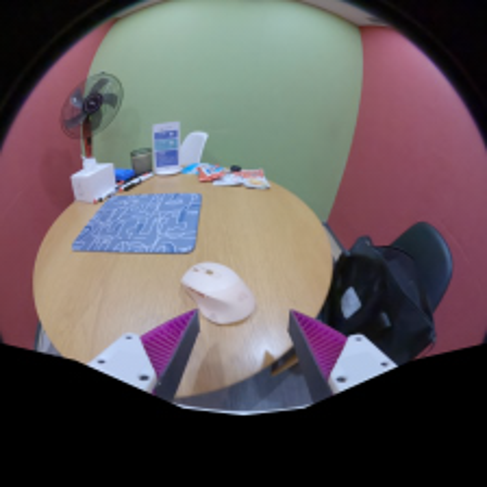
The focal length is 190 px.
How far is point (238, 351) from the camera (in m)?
0.21
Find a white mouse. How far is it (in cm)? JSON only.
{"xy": [218, 292], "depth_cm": 22.8}
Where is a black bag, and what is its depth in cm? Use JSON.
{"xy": [377, 292], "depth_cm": 36.6}
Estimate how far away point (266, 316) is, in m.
0.25
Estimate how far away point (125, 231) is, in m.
0.35
